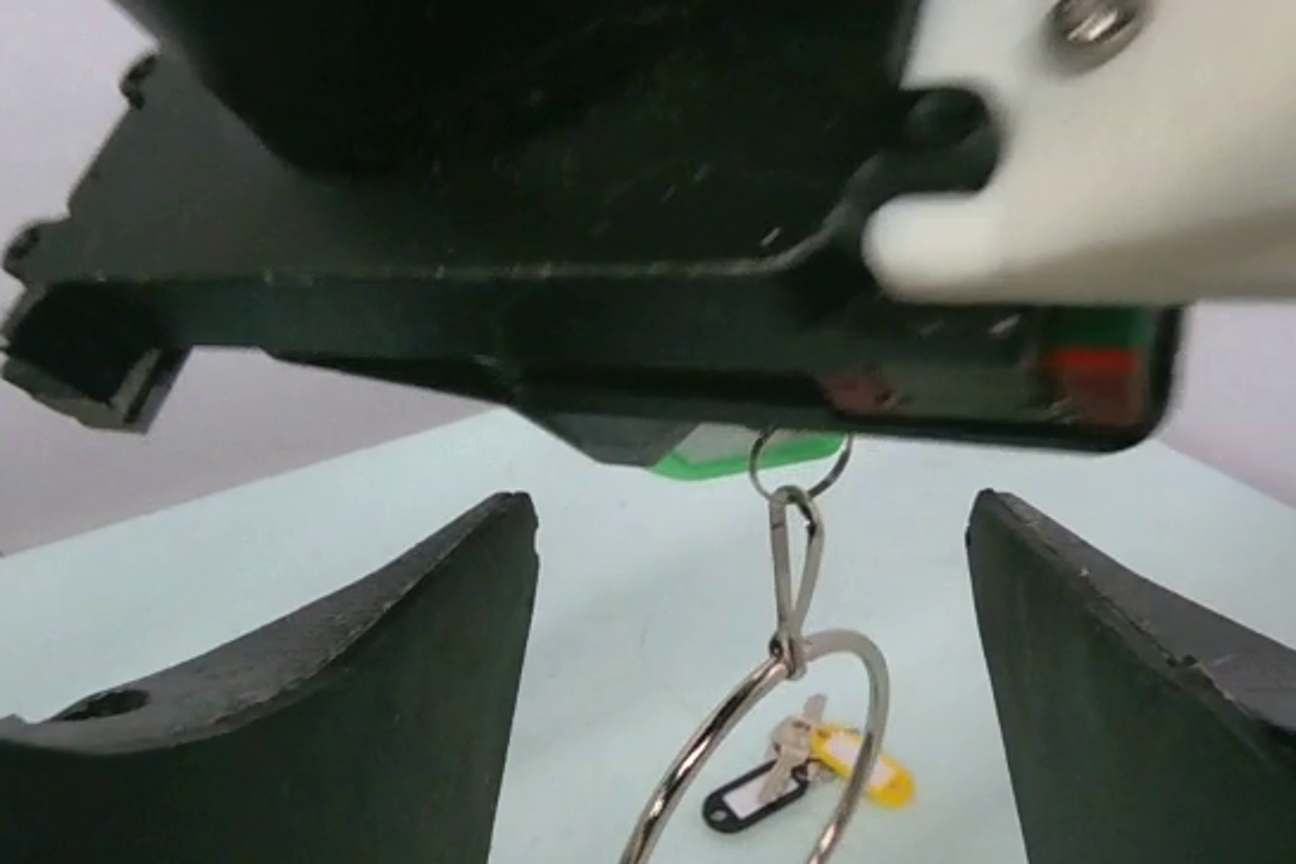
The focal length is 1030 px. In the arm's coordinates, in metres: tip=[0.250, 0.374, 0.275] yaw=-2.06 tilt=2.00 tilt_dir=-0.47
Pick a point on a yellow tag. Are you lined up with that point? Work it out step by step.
Yellow tag: at (832, 743)
Going straight down, the gripper lands: below the picture
Offset right in the picture ≈ 0.040 m
Offset up in the picture ≈ 0.205 m
Picture right, in the arm's axes = (cos(yaw), sin(yaw)) = (cos(-2.06), sin(-2.06)) = (-0.470, -0.883)
Picture up, in the arm's axes = (-sin(yaw), cos(yaw)) = (0.883, -0.470)
Move = offset right * picture right + offset up * picture up = 0.040 * (-0.470, -0.883) + 0.205 * (0.883, -0.470) = (0.162, -0.132) m
Goal = tip + move = (0.250, 0.374) + (0.162, -0.132) = (0.412, 0.242) m
Distance to move = sqrt(0.162^2 + (-0.132)^2) = 0.209 m
Lined up (within 0.02 m)? 0.209 >= 0.02, so no
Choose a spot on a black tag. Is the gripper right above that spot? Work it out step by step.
Black tag: at (734, 810)
Going straight down, the gripper lands: below the picture
Offset right in the picture ≈ -0.001 m
Offset up in the picture ≈ 0.170 m
Picture right, in the arm's axes = (cos(yaw), sin(yaw)) = (cos(-2.06), sin(-2.06)) = (-0.470, -0.883)
Picture up, in the arm's axes = (-sin(yaw), cos(yaw)) = (0.883, -0.470)
Move = offset right * picture right + offset up * picture up = -0.001 * (-0.470, -0.883) + 0.170 * (0.883, -0.470) = (0.151, -0.079) m
Goal = tip + move = (0.250, 0.374) + (0.151, -0.079) = (0.401, 0.295) m
Distance to move = sqrt(0.151^2 + (-0.079)^2) = 0.170 m
Lined up (within 0.02 m)? 0.170 >= 0.02, so no
